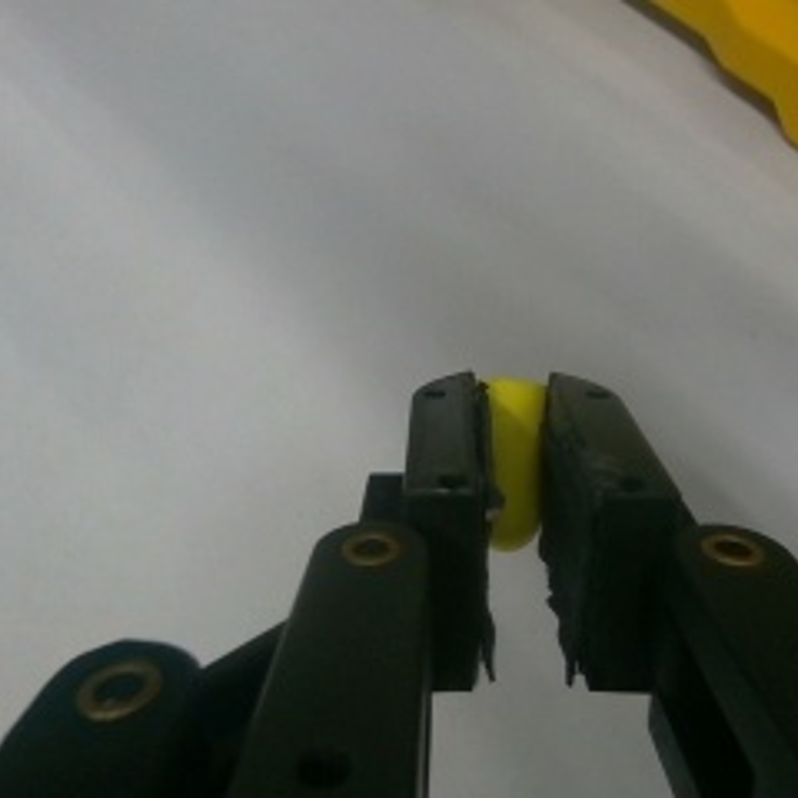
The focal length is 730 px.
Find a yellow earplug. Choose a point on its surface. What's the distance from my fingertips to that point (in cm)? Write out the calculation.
Where the fingertips would meet: at (494, 440), depth ≈ 11.2 cm
Yellow earplug: at (513, 394), depth ≈ 10.2 cm
Forward = object depth − fingertip depth = 10.2 − 11.2 = -1.0 cm
Right of the fingertips ≈ 0.2 cm
Down from the fingertips ≈ -0.7 cm
Total distance = √(forward² + right² + down²) = √((-1.0)² + 0.2² + (-0.7)²) = 1.2 cm
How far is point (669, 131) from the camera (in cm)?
19.4
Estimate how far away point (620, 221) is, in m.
0.19
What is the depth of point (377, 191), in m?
0.19
